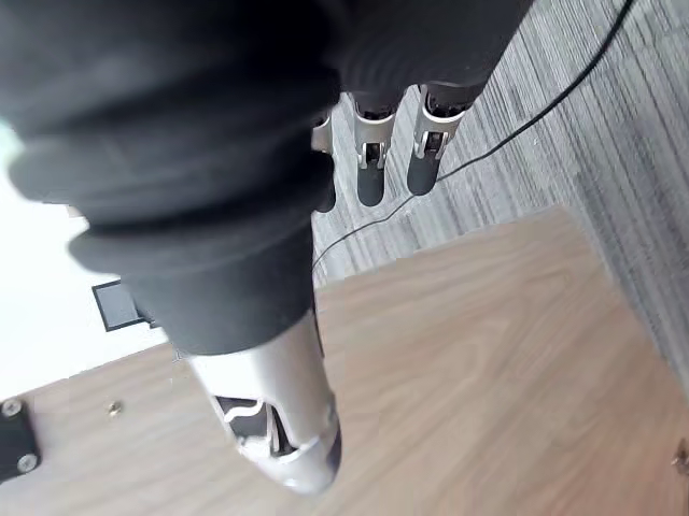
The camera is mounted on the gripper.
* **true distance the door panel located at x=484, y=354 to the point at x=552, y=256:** 8.7 inches
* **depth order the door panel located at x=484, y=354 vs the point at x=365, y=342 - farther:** the door panel located at x=484, y=354
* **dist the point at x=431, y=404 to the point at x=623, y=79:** 22.8 inches
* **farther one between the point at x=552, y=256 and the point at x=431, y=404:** the point at x=552, y=256
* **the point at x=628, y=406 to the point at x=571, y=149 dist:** 16.4 inches
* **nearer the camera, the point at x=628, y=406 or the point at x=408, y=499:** the point at x=408, y=499
